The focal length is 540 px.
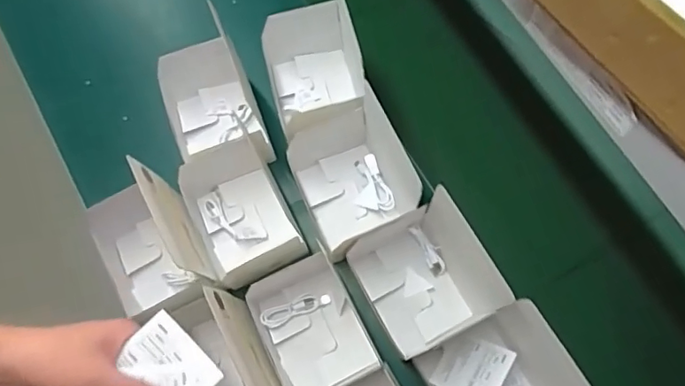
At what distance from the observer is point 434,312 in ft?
2.305

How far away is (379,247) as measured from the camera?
2.353ft

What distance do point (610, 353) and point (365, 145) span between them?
40.1cm

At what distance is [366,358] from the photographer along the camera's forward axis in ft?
2.271

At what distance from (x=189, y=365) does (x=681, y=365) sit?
1.599ft

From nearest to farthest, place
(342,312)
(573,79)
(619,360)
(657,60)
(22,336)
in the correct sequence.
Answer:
(657,60)
(573,79)
(22,336)
(619,360)
(342,312)

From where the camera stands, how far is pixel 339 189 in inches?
29.83

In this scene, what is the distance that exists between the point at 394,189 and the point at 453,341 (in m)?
0.216

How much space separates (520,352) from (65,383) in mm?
483

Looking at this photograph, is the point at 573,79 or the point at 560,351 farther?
the point at 560,351

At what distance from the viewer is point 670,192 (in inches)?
14.27

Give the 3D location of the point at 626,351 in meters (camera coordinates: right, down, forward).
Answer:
(0.308, 0.172, 0.583)

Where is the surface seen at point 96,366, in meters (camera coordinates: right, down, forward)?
(-0.200, 0.142, 0.435)

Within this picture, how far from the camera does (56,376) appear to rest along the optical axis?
16.71 inches

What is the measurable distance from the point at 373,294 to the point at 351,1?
1.884 feet

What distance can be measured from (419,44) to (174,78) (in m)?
0.339

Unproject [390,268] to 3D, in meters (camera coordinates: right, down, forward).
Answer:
(0.064, 0.101, 0.717)

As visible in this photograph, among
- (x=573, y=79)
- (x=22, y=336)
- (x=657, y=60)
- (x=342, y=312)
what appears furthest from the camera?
(x=342, y=312)

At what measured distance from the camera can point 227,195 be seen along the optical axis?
0.760 meters

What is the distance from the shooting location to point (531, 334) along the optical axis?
624mm

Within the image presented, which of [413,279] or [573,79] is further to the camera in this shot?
[413,279]

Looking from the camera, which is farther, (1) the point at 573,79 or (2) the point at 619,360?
(2) the point at 619,360

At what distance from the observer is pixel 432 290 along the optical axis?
0.708 m
